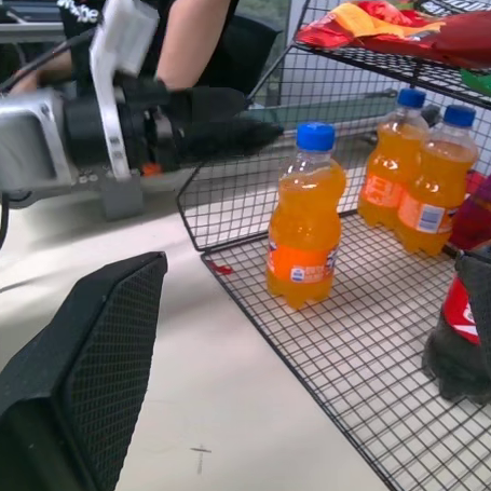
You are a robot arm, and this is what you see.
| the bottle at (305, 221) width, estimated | 6 cm |
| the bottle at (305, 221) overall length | 16 cm |
